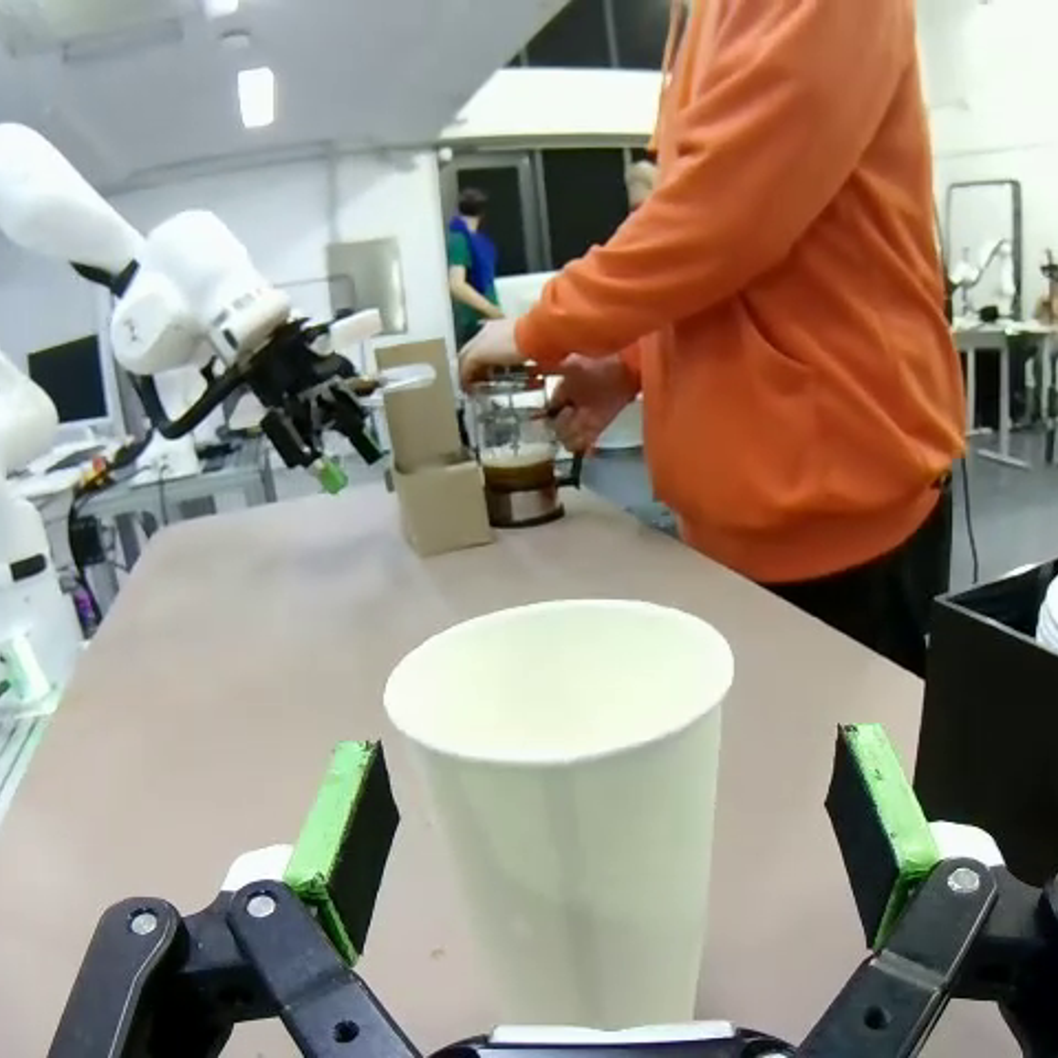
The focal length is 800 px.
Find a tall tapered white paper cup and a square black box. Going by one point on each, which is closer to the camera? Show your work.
Tall tapered white paper cup: at (565, 774), depth ≈ 16.5 cm
Square black box: at (1050, 728), depth ≈ 22.0 cm
Compare the depths: 16.5 < 22.0
Closer: tall tapered white paper cup
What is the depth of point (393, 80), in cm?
429.8
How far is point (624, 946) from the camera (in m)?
0.190
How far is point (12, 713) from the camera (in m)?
0.836
